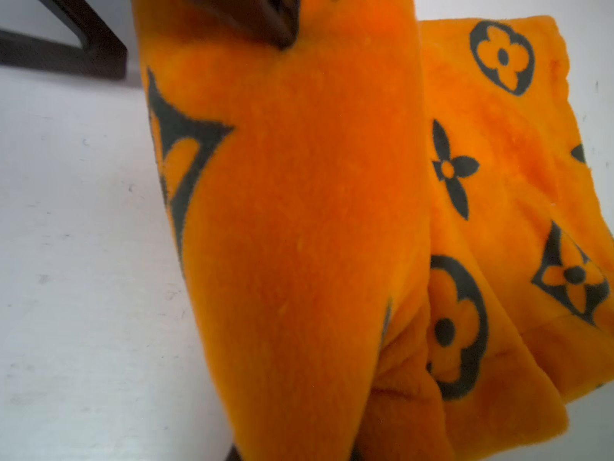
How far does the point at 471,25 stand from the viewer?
0.174m

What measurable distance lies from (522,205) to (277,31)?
6.50 inches

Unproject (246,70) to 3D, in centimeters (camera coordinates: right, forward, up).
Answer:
(-1.6, 6.7, 3.9)

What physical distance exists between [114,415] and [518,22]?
31.8 centimetres

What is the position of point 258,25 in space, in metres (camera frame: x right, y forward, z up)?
(-0.013, 0.066, 0.049)

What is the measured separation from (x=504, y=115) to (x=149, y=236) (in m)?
0.212

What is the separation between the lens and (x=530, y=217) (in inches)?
6.19

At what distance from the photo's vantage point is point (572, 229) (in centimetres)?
16.5

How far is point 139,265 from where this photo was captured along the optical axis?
11.5cm

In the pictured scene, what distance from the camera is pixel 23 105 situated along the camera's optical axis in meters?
0.114

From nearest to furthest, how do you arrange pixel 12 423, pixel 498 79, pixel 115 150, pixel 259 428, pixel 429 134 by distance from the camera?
1. pixel 259 428
2. pixel 12 423
3. pixel 115 150
4. pixel 429 134
5. pixel 498 79

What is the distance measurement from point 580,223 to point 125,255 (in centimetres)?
25.6

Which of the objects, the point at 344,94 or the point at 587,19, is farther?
the point at 587,19

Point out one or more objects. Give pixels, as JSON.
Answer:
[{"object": "roll", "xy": [302, 219]}]

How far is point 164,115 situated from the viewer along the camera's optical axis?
2.76 inches

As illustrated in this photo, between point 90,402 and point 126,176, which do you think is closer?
point 90,402

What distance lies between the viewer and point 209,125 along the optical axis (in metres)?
0.067

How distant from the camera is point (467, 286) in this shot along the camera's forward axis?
0.414 ft
